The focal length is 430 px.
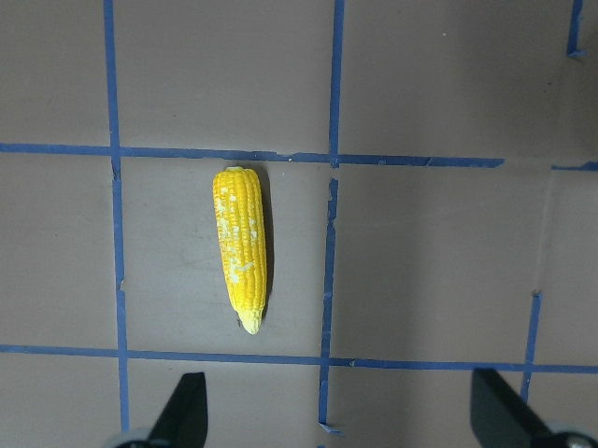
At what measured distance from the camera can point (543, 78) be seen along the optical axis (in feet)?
1.49

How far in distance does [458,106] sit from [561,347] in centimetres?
30.6

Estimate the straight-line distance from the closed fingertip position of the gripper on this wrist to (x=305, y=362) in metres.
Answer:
0.37

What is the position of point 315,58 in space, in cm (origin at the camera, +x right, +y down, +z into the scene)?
(1.4, -17.5, 45.2)

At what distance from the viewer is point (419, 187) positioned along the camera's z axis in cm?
47.5

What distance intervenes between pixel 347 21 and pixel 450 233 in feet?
0.83

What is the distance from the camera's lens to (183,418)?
0.12 meters

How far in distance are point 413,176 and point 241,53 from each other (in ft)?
0.74

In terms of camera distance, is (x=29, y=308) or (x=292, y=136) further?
(x=29, y=308)

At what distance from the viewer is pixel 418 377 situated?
51.5 cm

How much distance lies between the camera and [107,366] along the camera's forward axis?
51.8cm

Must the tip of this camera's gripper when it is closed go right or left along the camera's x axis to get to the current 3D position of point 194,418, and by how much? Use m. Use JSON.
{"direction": "left", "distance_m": 0.045}

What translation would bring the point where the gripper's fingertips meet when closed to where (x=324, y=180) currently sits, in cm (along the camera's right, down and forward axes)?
(1.3, -10.7, 31.5)

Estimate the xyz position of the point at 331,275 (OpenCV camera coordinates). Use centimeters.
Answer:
(3.4, 5.7, 49.5)

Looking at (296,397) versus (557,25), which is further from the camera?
(296,397)

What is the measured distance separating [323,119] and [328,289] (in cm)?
19.0

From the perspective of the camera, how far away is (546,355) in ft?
1.67

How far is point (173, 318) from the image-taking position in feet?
1.66

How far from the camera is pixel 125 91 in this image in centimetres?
46.1

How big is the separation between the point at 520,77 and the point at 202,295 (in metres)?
0.42

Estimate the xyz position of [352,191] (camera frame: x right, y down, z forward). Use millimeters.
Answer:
(56, -37, 477)

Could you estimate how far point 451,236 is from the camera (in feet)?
1.59

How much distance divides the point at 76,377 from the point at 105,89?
340mm

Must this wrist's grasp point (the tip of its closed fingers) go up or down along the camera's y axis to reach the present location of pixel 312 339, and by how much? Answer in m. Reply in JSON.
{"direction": "down", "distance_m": 0.076}

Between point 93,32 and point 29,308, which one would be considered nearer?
point 93,32
